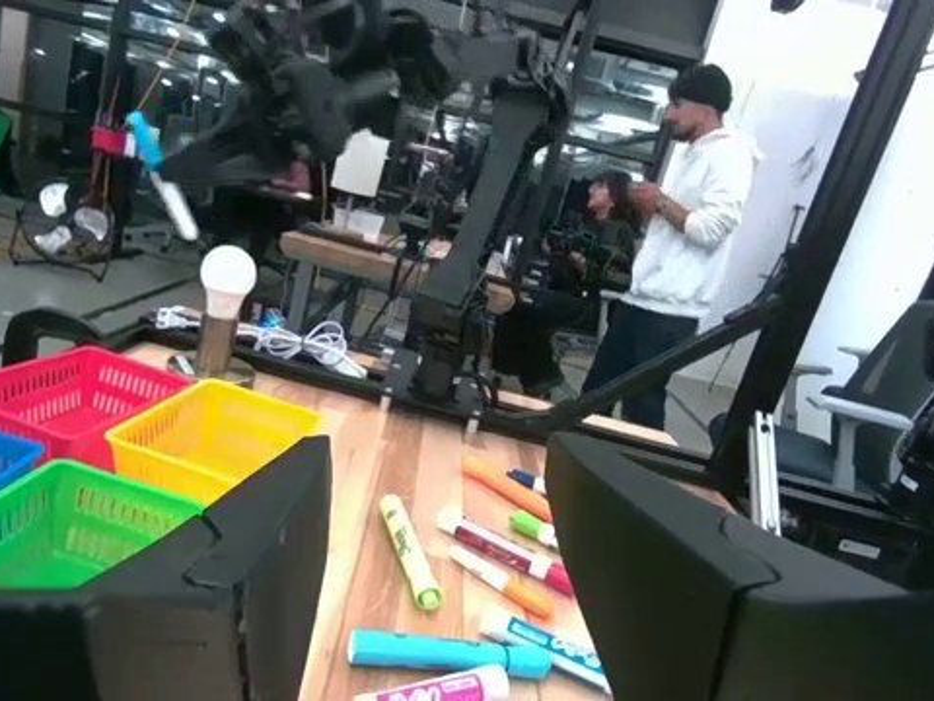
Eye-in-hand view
Input: Suppose wrapping paper unrolled sideways across the frame reached the light-blue marker seen at [380, 649] first and the pink marker seen at [532, 563] second. Which edge, left or right, did it start at?
Output: left
Input: In an unmirrored copy of the camera image, which side of the light-blue marker seen at [380, 649] would the pink marker seen at [532, 563] appear on: left or right?
Output: right
